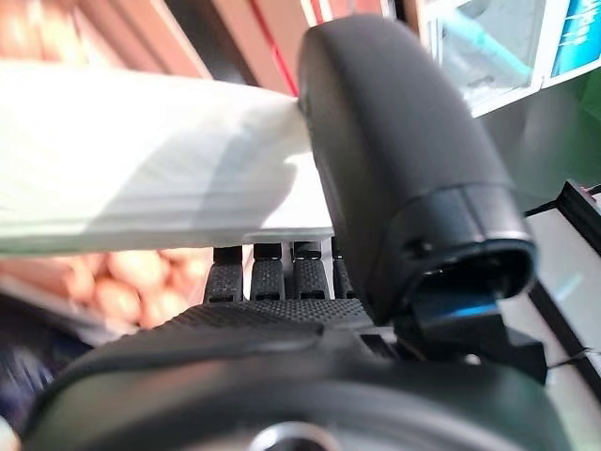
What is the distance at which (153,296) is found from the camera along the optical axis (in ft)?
1.318
